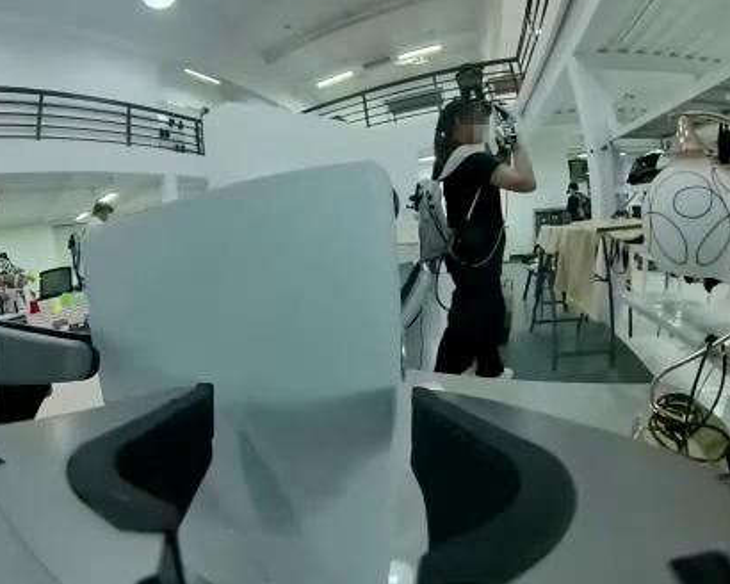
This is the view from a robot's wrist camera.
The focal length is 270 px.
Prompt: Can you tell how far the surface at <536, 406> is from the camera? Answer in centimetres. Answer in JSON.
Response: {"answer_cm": 40.7}

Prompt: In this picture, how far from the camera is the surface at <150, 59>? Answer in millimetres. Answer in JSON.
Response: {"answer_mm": 2878}

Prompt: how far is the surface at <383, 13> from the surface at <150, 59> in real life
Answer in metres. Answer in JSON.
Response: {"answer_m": 5.098}

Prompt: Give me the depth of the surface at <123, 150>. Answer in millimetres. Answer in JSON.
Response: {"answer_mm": 2781}

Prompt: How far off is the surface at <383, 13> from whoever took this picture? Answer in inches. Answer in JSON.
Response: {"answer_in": 166.1}

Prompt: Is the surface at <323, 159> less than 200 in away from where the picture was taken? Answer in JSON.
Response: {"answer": true}

